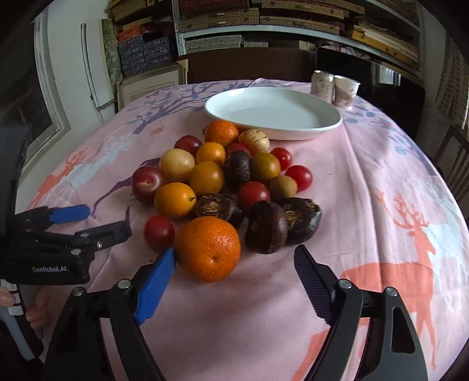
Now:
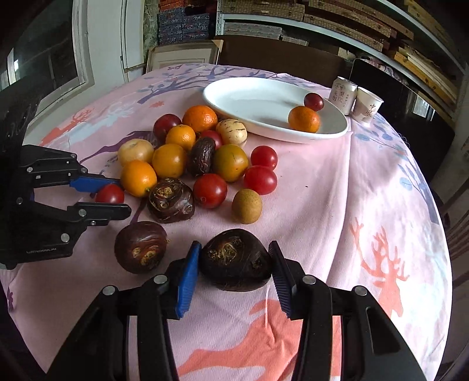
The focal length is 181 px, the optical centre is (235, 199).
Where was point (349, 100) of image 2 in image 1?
[330, 90]
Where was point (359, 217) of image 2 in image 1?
[378, 187]
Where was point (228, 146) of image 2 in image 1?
[259, 154]
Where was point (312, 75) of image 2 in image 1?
[281, 73]
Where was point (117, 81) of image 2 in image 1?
[92, 122]
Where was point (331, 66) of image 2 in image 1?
[296, 60]
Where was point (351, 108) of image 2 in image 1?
[333, 97]
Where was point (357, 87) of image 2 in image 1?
[333, 76]
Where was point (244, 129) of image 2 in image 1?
[266, 137]
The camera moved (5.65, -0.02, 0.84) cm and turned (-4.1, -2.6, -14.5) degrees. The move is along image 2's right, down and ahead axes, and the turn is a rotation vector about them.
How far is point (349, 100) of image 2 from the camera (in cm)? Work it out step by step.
Same point in image 1: (330, 90)
Lens distortion: too large to triangulate
Depth ≈ 31.7 cm
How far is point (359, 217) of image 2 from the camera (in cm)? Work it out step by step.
Same point in image 1: (378, 187)
Lens distortion: too large to triangulate
Depth ≈ 16.3 cm
